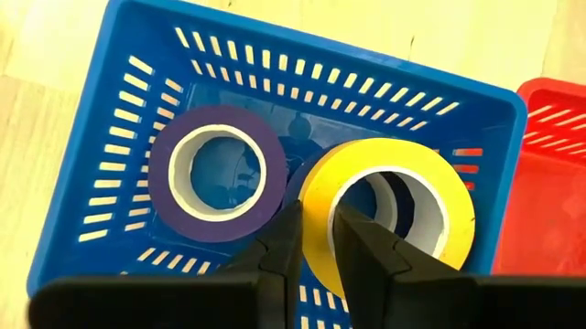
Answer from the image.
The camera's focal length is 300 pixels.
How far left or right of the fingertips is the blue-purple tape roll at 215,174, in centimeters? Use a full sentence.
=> Centering the tool tip on the blue-purple tape roll at 215,174 calls for a sideways translation of 5.0 centimeters left.
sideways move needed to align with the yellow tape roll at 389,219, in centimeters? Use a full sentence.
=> The sideways correction needed to align the end effector with the yellow tape roll at 389,219 is 3.3 centimeters right.
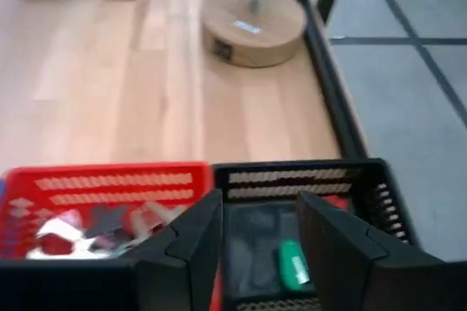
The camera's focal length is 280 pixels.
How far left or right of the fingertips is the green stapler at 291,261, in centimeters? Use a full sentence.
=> Centering the tool tip on the green stapler at 291,261 calls for a sideways translation of 3.5 centimeters right.
